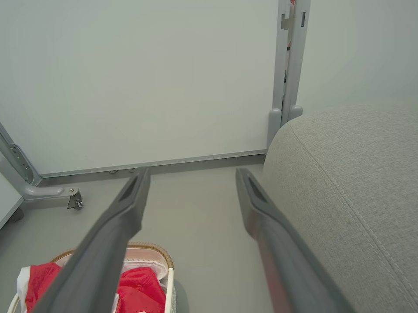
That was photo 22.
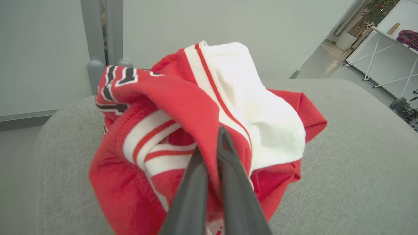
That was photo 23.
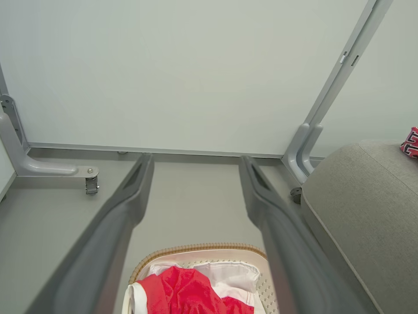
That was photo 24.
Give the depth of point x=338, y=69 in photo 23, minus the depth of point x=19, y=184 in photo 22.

202.1 cm

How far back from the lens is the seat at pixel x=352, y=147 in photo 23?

28.8 cm

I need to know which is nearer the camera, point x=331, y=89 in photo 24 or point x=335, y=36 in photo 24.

point x=335, y=36 in photo 24

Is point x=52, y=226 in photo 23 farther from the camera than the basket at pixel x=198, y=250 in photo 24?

no

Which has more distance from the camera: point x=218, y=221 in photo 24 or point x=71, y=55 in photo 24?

point x=218, y=221 in photo 24

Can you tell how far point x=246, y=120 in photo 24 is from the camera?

75.4 cm

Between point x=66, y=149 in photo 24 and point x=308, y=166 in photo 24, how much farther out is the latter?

24.3 cm

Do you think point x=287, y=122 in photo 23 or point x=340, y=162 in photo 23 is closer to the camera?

point x=287, y=122 in photo 23

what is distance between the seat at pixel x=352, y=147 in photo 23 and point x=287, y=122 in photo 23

26.0 cm

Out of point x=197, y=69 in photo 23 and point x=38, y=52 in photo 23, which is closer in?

point x=197, y=69 in photo 23

